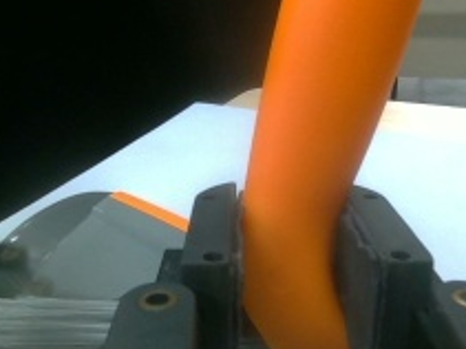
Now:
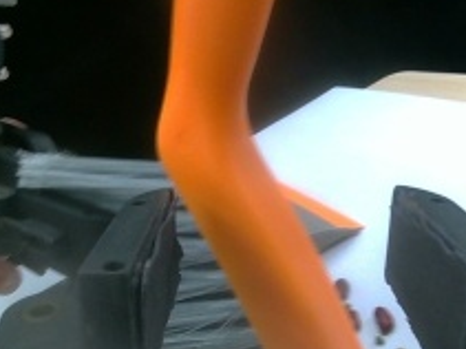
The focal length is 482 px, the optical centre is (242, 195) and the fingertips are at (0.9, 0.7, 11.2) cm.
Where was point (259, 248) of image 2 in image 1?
[281, 315]
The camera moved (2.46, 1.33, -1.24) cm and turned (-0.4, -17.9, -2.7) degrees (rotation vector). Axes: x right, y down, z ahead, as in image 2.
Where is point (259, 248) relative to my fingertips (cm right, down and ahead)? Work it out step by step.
Same point in image 1: (281, 315)
Lens distortion: small
Corrected for the turn = (281, 315) rotated by (0.4, 17.9, 2.7) degrees = (435, 326)
Shift in x = 435 - 259 = 176 px
Pixels from centre = 435 - 242 = 193 px
Depth = (focal length * move right - pixels from centre * move ahead) / shift = (482 * 2.46 - 193 * (-1.24)) / 176 = (1185.72 - (-239.32)) / 176 = 1425.04 / 176 = 8.1 cm
Right of the camera = (x - centre x) * depth / focal length = (259 - 242) * 8.1 / 482 = 0.3 cm
Down from the camera = (y - centre y) * depth / focal length = (248 - 195) * 8.1 / 482 = 0.9 cm
From the fingertips = (right, down, depth) - fingertips = (0.3, 0.9, 8.1) - (0.9, 0.7, 11.2) = (-0.6, 0.2, -3.1) cm
Between the fingers? maybe
